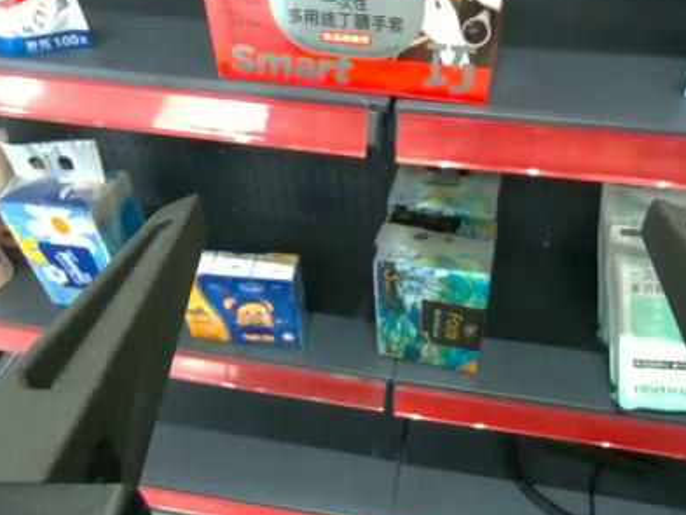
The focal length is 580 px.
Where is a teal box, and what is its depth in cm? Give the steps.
Pixel: (435, 274)
Edge pixels: (376, 289), (486, 306)
Size in pixels = √((486 - 376)² + (306 - 289)²) = 111 px
Physical size ≈ 12.7 cm
Distance from the camera = focal length × physical size / size in pixels = 580 × 12.7 / 111 = 66.4 cm
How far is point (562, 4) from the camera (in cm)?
63.4
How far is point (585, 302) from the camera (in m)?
0.843
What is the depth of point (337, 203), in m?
0.916
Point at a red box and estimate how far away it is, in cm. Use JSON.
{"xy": [349, 6], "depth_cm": 44.0}
